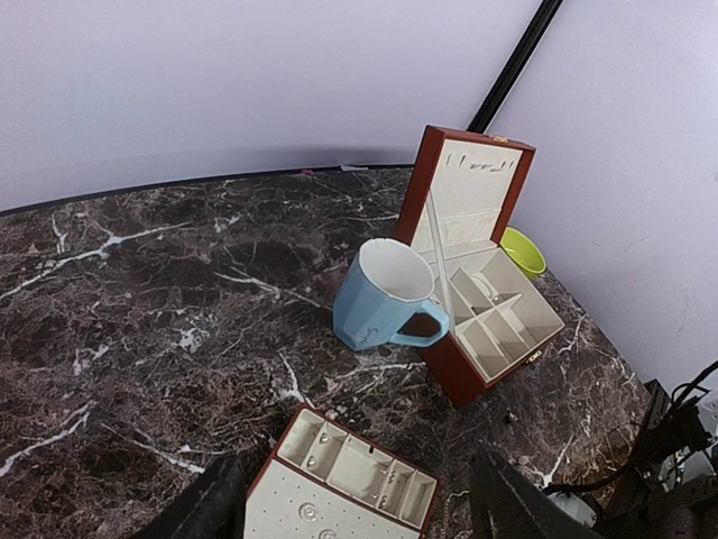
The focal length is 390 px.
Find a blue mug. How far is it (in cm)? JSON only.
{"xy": [375, 309], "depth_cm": 35.9}
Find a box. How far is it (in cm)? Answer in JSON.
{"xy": [328, 485], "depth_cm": 29.0}
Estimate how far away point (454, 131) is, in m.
0.395
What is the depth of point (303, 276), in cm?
47.5
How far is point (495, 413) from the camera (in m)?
0.437
